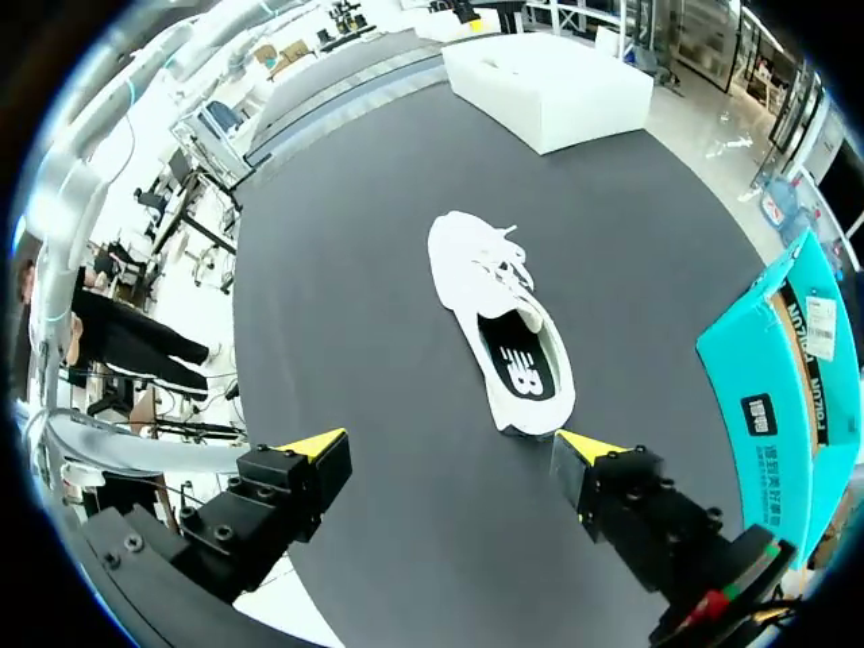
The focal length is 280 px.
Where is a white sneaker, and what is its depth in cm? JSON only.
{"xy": [483, 284], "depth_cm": 25.3}
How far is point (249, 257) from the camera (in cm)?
50.7
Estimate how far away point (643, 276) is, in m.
0.321
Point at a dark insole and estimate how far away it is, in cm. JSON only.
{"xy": [520, 361], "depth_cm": 29.0}
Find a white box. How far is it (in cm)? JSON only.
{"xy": [569, 114], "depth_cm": 33.7}
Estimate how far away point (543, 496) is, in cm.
27.3
